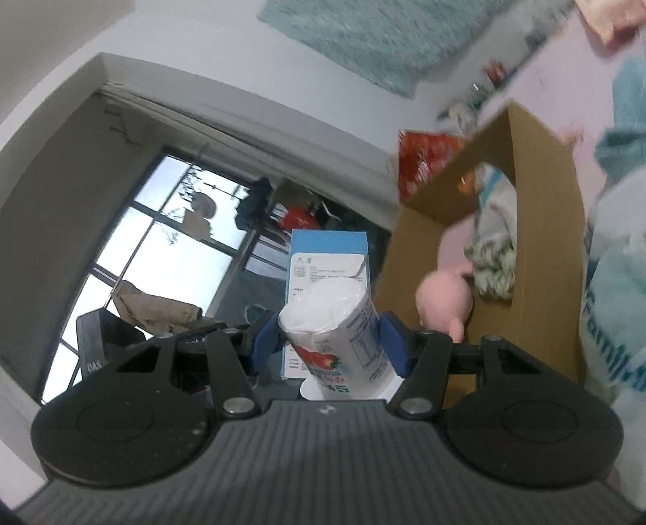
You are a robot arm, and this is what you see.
Question: Where in the image can you see a plush toy? Write "not visible" for anything that's not in the picture.
Answer: <442, 301>

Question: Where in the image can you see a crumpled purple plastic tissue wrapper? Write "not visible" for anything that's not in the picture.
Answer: not visible

Question: Point to the white strawberry yogurt cup, then give the depth in inches. Write "not visible" for anything that's not in the picture.
Answer: <343, 335>, 4.5 inches

Question: For this image, determine the depth of the cardboard box @ <541, 226>. Write "not visible" for anything that's not in the picture.
Answer: Estimated at 8.8 inches.

